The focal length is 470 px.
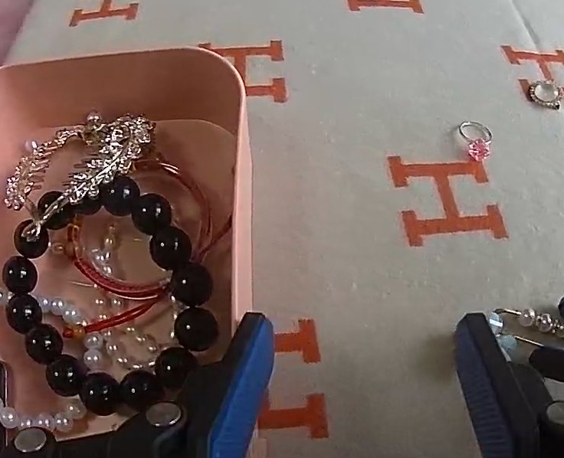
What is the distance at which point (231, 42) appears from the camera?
9.76 inches

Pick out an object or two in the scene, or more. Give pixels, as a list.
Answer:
- rounded peach-pink plastic tray (241,190)
- black bead bracelet (101,298)

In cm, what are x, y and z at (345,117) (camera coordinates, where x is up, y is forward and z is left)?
(5.4, 22.3, -3.0)

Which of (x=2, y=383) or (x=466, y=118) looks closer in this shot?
(x=2, y=383)

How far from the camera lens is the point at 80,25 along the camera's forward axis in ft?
0.858

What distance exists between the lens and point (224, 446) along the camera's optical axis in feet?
0.259

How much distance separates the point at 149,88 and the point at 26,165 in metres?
0.071

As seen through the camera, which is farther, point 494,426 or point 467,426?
point 467,426

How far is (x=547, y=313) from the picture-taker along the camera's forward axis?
0.177 meters

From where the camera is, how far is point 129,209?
6.82 inches

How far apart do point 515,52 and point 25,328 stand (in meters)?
0.294

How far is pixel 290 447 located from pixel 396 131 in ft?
0.495

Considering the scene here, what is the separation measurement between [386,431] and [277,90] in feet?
0.546

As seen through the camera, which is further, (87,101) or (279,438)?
(87,101)

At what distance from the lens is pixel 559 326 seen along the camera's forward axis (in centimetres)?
16.9

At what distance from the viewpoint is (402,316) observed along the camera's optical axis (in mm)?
181

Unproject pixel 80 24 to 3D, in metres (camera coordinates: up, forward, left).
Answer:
(0.126, 0.262, 0.135)

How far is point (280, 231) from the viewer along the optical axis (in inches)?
7.79
